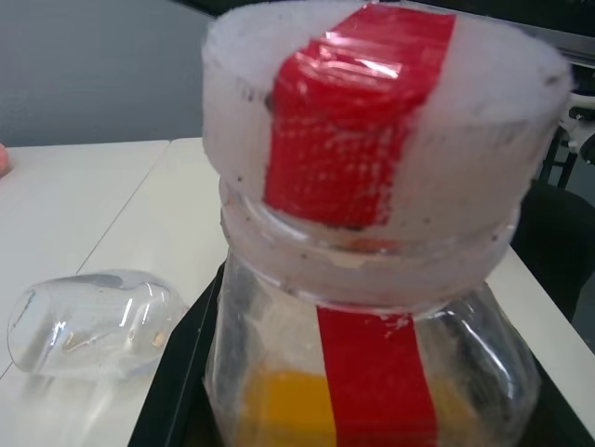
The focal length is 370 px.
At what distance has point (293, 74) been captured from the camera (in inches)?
4.59

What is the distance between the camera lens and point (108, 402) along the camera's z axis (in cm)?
22.3

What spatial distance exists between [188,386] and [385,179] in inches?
3.16

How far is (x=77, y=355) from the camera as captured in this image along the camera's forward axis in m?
0.238

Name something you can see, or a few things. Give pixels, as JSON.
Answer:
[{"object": "wine glass", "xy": [92, 320]}]

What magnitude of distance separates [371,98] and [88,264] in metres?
0.321

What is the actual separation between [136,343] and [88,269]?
132mm

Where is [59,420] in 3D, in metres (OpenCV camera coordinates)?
(-0.145, 0.117, 0.218)

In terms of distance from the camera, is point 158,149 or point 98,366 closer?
point 98,366

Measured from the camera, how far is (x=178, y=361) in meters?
0.064

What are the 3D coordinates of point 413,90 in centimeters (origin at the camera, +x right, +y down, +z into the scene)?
(3.9, -4.6, 12.4)

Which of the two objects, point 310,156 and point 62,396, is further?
point 62,396

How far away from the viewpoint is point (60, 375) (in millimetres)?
237

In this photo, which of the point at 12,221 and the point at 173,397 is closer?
the point at 173,397

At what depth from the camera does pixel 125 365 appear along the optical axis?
0.236 metres

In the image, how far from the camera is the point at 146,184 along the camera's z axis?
0.461m

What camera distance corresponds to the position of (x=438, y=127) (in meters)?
0.129

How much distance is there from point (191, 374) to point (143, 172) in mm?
478
